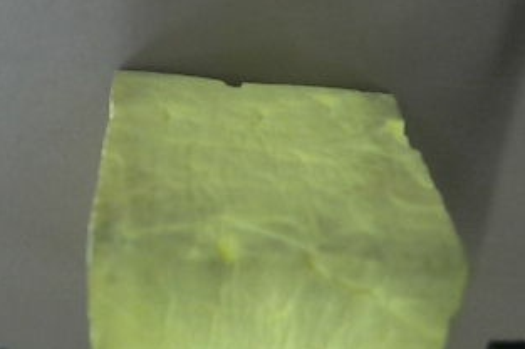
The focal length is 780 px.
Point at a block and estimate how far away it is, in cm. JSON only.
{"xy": [267, 284], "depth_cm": 12.2}
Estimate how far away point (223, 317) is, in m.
0.125
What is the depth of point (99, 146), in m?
0.181
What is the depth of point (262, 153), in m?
0.146
